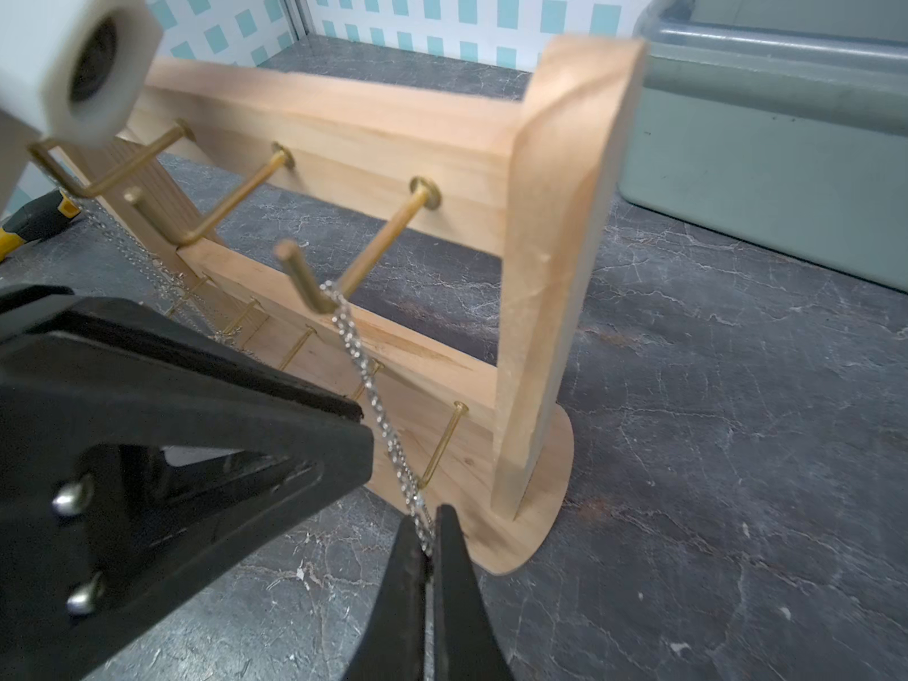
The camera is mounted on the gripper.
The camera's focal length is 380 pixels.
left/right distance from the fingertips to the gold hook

1.7 centimetres left.

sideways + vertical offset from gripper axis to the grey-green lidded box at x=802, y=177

21.0 centimetres right, 6.4 centimetres up.

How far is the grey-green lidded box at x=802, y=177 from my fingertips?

27.5 centimetres.

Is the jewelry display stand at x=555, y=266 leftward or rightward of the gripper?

Right.

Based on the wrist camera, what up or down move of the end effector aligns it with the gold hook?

7.1 centimetres up.

